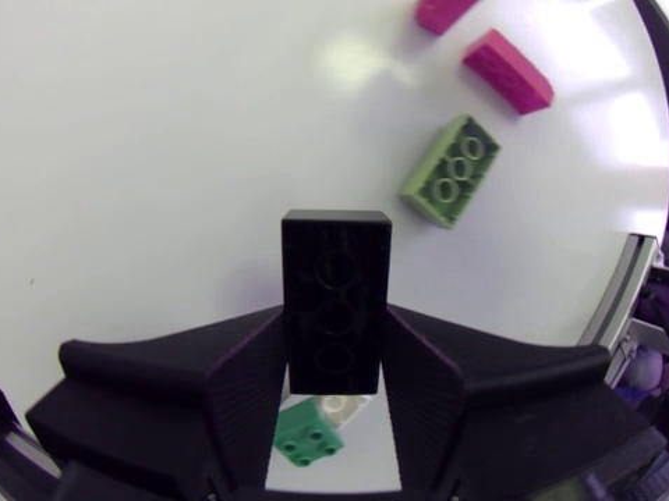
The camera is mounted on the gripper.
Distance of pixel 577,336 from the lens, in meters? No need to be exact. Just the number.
0.23

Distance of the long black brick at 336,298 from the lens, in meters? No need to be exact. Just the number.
0.10

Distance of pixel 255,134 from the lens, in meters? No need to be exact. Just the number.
0.16

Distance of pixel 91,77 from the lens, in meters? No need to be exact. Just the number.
0.14

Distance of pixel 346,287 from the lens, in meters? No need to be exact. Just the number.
0.10

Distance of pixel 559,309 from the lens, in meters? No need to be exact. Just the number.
0.22

